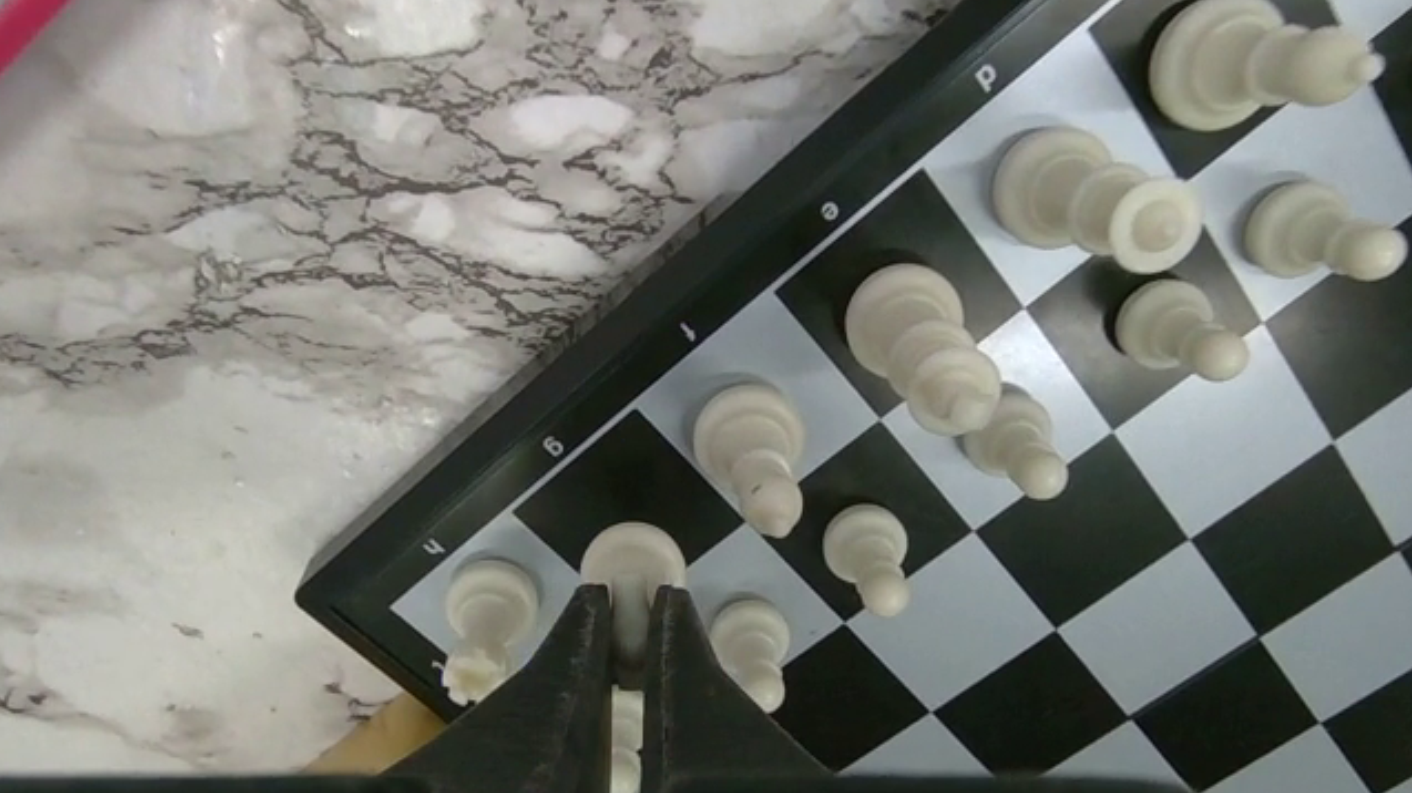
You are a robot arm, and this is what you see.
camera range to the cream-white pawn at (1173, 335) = 16.2 cm.
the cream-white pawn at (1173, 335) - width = 2.1 cm.
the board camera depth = 20.2 cm.
